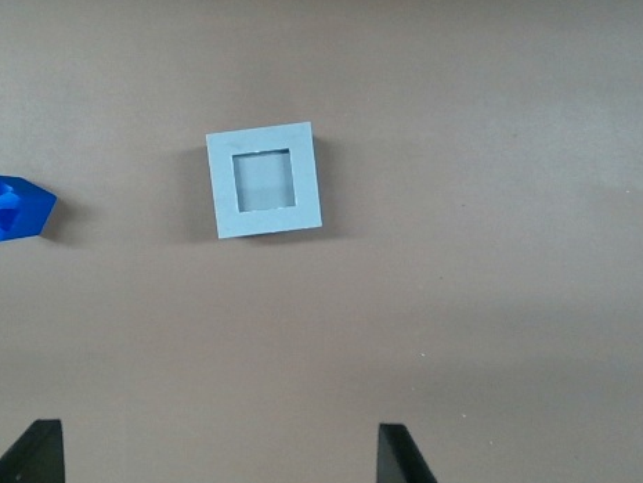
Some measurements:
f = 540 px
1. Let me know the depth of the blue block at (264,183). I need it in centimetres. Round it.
Approximately 47 cm.
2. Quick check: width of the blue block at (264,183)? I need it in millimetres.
Approximately 89 mm.
